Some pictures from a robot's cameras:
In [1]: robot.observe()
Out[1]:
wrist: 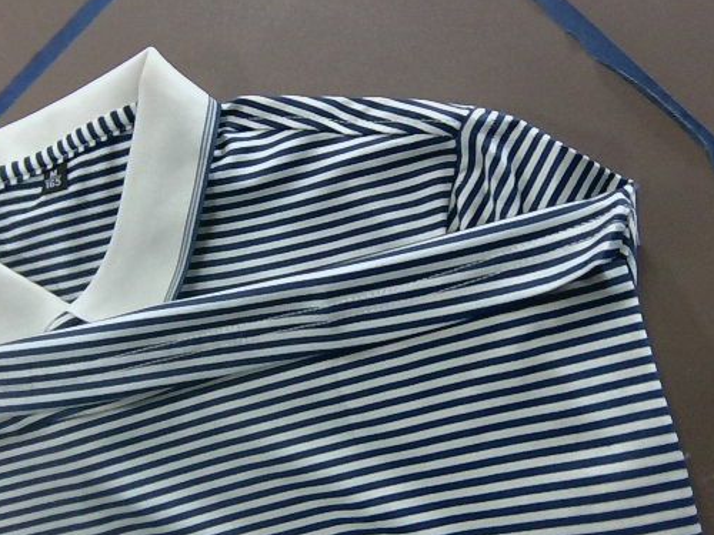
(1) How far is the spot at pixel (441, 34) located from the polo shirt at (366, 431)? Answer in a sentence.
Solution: In the real scene, the spot at pixel (441, 34) and the polo shirt at (366, 431) are separated by 176 millimetres, point to point.
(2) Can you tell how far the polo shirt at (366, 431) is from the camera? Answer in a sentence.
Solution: In this image, the depth of the polo shirt at (366, 431) is roughly 284 millimetres.
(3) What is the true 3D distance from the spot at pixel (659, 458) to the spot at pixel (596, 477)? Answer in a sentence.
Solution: The straight-line distance between the spot at pixel (659, 458) and the spot at pixel (596, 477) is 25 millimetres.
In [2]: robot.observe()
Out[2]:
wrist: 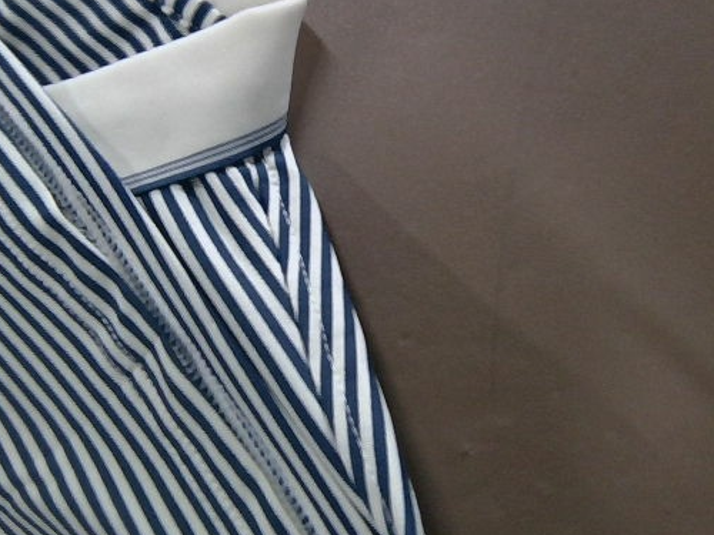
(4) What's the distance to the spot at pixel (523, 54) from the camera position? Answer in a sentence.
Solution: From the look of it, the spot at pixel (523, 54) is 188 millimetres from the camera.
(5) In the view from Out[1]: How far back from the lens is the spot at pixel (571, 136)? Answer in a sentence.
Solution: In camera coordinates, the spot at pixel (571, 136) has a depth of 276 millimetres.
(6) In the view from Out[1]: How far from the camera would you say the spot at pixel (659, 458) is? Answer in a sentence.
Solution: From the look of it, the spot at pixel (659, 458) is 259 millimetres from the camera.
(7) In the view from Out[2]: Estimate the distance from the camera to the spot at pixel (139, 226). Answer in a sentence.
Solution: From the lens, the spot at pixel (139, 226) is about 189 millimetres away.
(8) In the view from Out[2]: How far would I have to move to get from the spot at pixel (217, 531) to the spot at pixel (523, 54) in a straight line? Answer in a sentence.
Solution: In the real scene, the spot at pixel (217, 531) and the spot at pixel (523, 54) are separated by 159 millimetres, point to point.
